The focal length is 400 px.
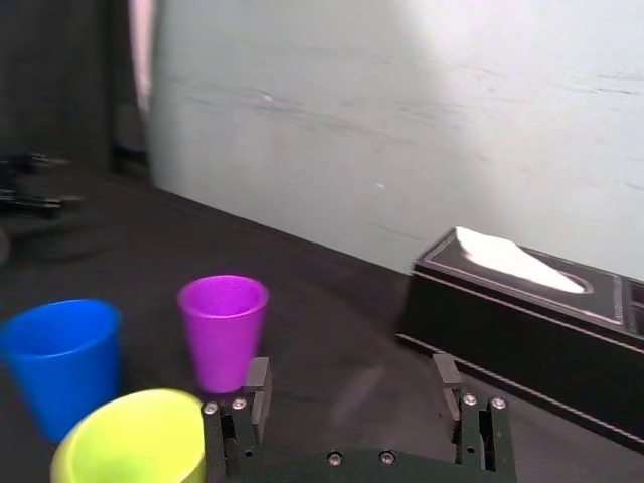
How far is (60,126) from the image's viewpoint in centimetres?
83.7

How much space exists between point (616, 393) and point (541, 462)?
0.265ft

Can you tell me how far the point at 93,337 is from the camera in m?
0.293

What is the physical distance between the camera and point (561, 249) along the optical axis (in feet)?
2.190

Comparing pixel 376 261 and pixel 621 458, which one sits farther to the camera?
pixel 376 261

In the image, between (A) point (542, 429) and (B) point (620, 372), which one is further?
(A) point (542, 429)

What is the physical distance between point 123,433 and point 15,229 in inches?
19.86

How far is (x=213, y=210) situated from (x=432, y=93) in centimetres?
44.7

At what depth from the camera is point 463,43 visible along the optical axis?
66.1 cm

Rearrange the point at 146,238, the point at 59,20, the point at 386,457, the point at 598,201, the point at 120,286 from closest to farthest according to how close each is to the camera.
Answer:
the point at 386,457 → the point at 120,286 → the point at 146,238 → the point at 598,201 → the point at 59,20

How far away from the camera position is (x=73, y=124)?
2.794 ft

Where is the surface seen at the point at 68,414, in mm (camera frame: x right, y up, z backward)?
(-169, -109, -257)

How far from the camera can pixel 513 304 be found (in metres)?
0.329

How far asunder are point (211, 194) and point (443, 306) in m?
0.899

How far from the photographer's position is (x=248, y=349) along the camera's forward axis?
1.029ft

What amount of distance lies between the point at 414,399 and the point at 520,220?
18.76 inches

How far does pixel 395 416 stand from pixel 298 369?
9.4cm

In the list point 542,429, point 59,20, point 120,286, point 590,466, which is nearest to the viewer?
point 590,466

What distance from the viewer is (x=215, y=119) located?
103.4 cm

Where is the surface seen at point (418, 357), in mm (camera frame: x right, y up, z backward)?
(91, -108, -390)

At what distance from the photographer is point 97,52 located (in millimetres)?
831

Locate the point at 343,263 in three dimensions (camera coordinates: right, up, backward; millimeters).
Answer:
(25, -22, -570)

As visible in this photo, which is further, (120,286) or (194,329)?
(120,286)
